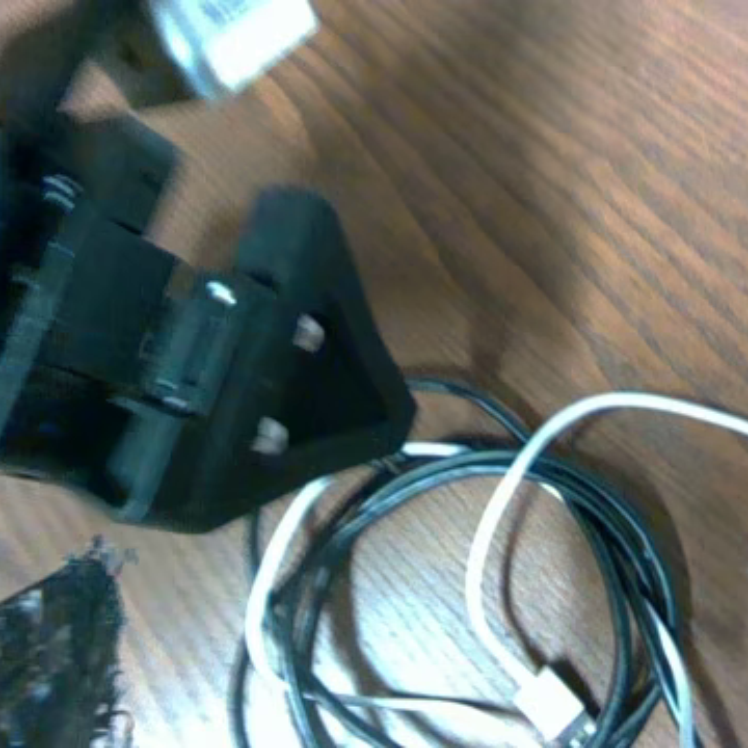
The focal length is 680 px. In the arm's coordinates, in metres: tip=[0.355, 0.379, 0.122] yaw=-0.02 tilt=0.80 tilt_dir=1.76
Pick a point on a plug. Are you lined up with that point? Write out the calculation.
Plug: pixel (547, 703)
Spot straight below the gripper: (515, 615)
Offset right in the image ≈ 0.008 m
Offset up in the image ≈ -0.024 m
Image right, in the arm's axes = (cos(yaw), sin(yaw)) = (cos(-0.02), sin(-0.02)) = (1.000, -0.020)
Image up, in the arm's axes = (-sin(yaw), cos(yaw)) = (0.020, 1.000)
Move = offset right × image right + offset up × image up = 0.008 × (1.000, -0.020) + (-0.024) × (0.020, 1.000) = (0.008, -0.024) m
Goal = tip + move = (0.355, 0.379) + (0.008, -0.024) = (0.363, 0.355) m
Distance to move = √(0.008² + (-0.024)²) = 0.025 m
Lined up (within 0.02 m)? 0.025 ≥ 0.02, so no
